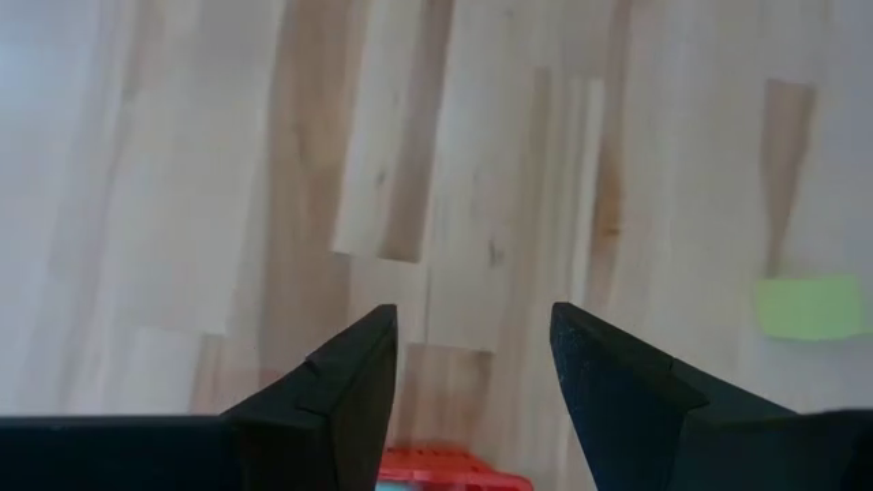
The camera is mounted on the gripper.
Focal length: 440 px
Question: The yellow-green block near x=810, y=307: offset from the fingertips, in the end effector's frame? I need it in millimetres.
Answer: You'd move 167 millimetres to the right, 42 millimetres down and 91 millimetres forward.

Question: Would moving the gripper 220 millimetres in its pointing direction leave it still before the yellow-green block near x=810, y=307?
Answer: Nope.

